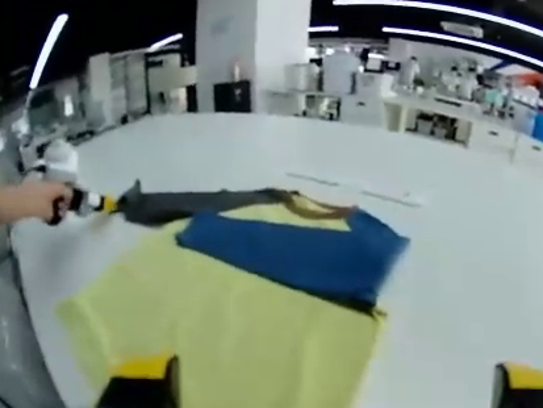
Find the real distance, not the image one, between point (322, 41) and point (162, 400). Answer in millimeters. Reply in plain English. Point (162, 400) lies at a distance from point (322, 41) of about 6824 mm.
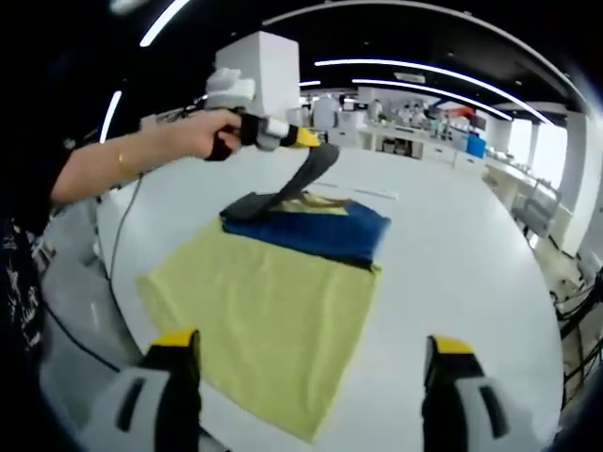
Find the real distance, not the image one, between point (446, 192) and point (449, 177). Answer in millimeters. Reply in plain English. Point (449, 177) lies at a distance from point (446, 192) of about 241 mm.
